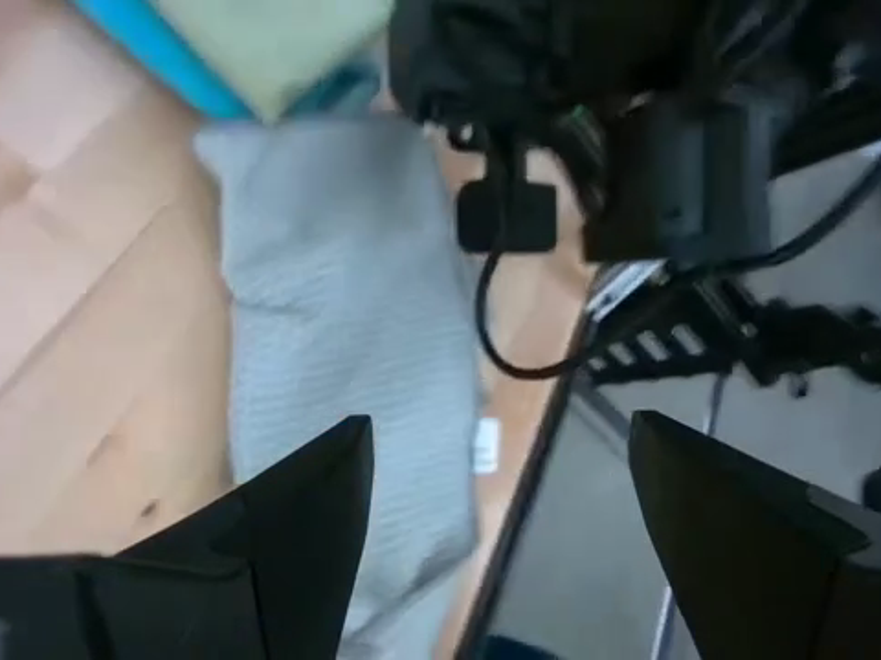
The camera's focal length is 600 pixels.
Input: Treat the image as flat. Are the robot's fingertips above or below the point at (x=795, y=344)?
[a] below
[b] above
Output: a
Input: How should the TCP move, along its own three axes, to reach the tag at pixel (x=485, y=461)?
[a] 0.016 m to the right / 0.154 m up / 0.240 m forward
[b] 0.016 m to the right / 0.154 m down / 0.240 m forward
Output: b
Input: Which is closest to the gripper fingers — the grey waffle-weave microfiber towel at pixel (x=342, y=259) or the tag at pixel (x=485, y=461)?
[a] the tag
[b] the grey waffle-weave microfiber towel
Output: b
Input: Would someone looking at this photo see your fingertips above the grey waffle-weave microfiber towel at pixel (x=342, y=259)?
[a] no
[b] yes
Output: a
